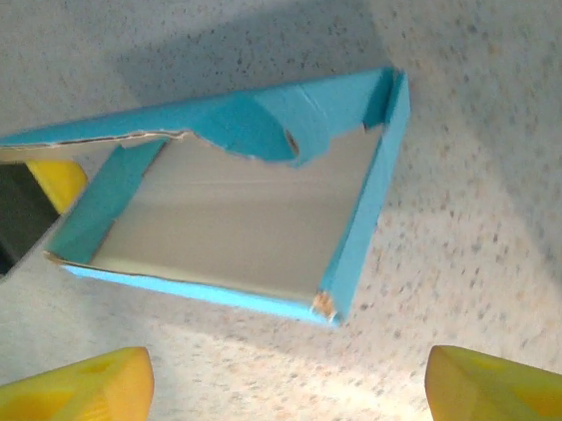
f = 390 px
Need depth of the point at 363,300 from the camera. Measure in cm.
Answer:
23 centimeters
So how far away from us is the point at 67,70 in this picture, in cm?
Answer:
41 centimeters
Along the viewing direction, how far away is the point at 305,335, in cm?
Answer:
25 centimeters
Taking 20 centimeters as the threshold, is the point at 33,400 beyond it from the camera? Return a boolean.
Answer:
False
